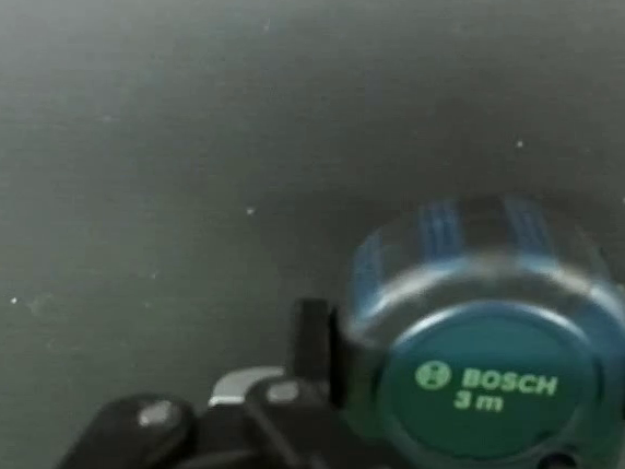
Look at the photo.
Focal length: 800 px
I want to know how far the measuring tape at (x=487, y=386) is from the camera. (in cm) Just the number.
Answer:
14.8
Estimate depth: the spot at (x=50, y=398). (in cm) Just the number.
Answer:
22.4
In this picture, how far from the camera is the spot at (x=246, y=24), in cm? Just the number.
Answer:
17.8
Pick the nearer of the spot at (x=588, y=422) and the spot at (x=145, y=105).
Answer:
spot at (x=588, y=422)
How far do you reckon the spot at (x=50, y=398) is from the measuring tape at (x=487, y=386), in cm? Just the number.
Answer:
13.1
